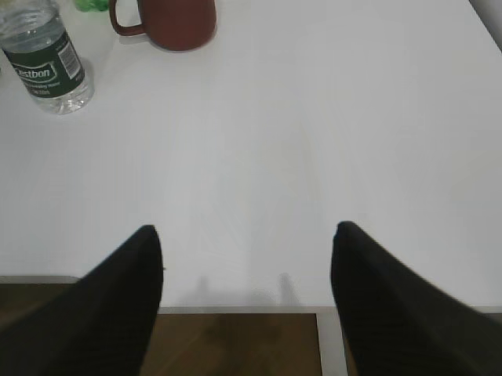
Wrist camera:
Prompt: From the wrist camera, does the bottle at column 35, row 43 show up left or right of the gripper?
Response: Left, as far as I can tell.

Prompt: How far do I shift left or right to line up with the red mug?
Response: Best guess: 7 centimeters to the left.

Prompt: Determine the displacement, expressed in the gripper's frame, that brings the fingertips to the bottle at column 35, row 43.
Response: The gripper should go 17 centimeters to the left, 4 centimeters up and 24 centimeters forward.

